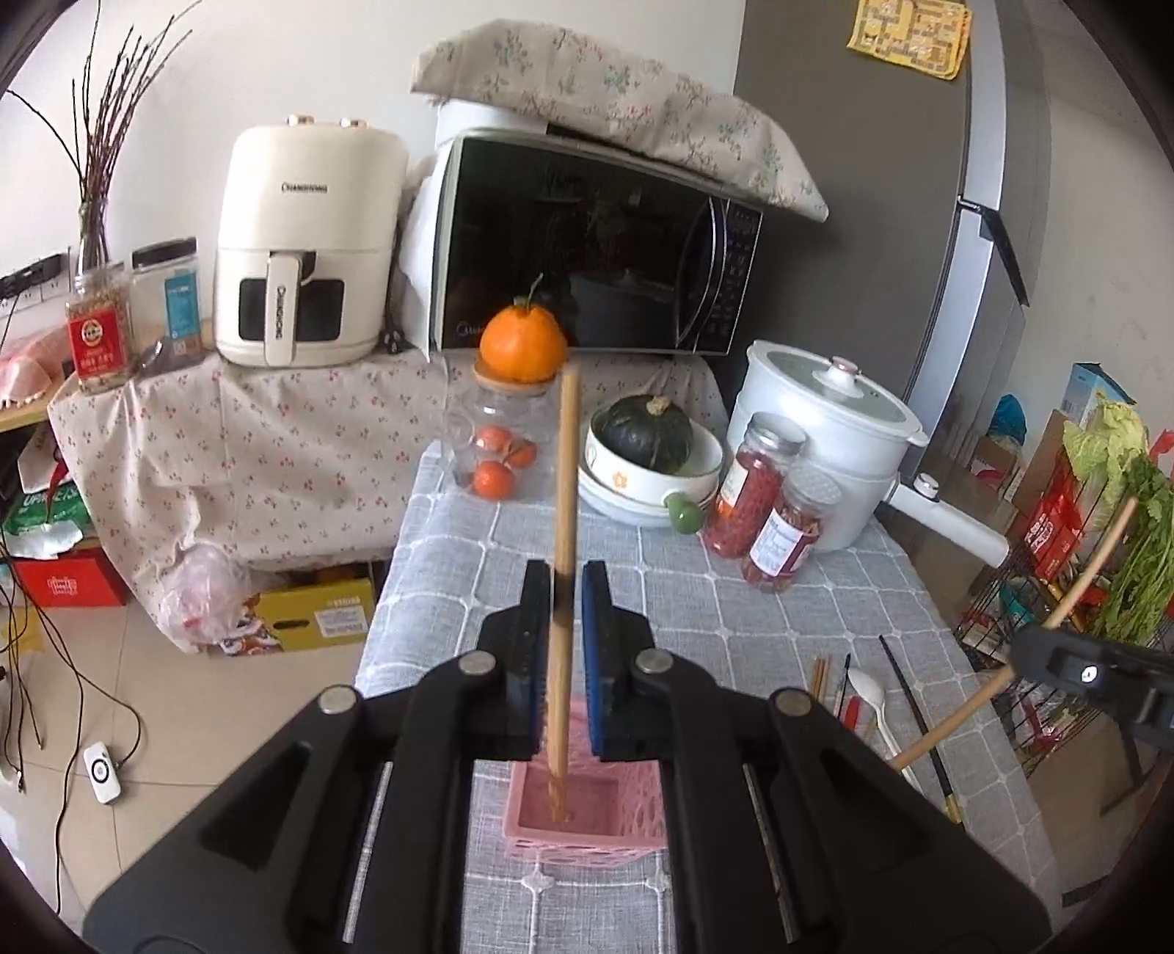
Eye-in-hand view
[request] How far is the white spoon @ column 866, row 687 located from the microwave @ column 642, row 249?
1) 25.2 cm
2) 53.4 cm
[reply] 2
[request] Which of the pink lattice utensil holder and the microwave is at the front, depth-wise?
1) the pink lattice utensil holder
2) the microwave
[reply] 1
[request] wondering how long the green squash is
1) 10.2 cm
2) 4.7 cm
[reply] 1
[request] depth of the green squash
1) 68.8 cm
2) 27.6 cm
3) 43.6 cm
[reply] 3
